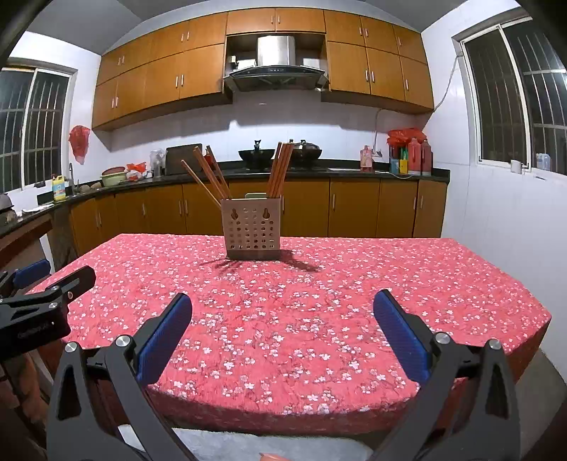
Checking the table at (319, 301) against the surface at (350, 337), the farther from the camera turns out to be the table at (319, 301).
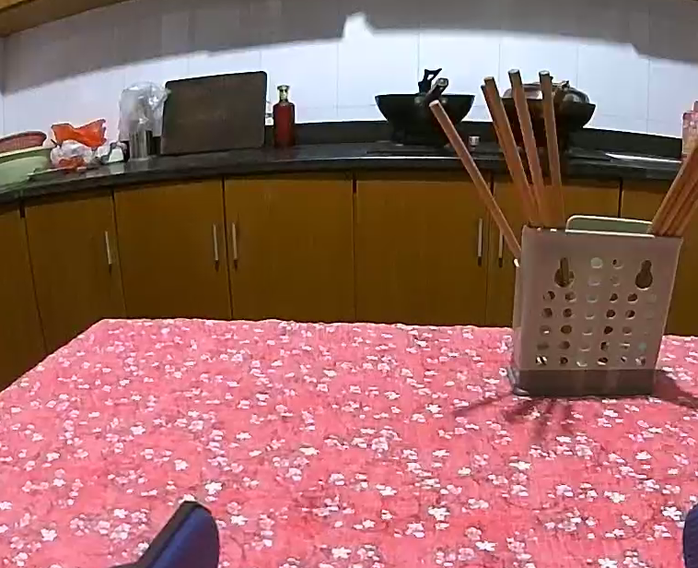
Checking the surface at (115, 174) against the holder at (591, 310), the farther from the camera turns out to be the surface at (115, 174).
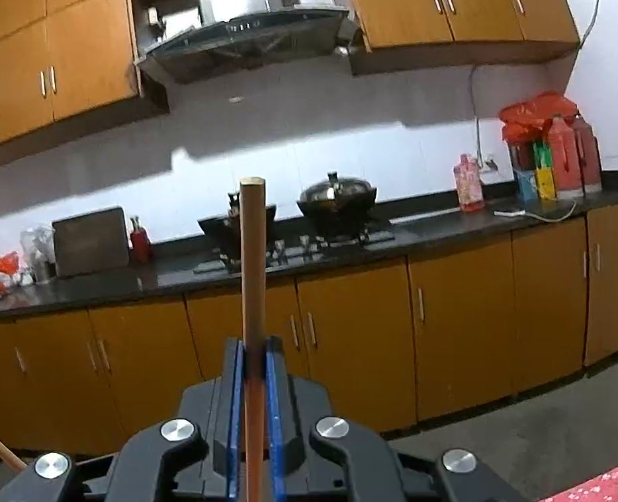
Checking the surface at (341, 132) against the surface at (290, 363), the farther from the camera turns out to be the surface at (341, 132).
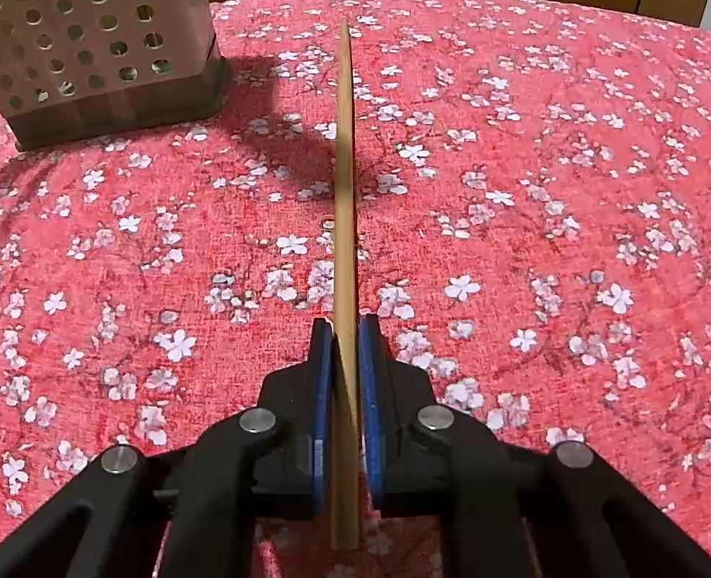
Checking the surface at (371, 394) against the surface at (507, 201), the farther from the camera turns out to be the surface at (507, 201).
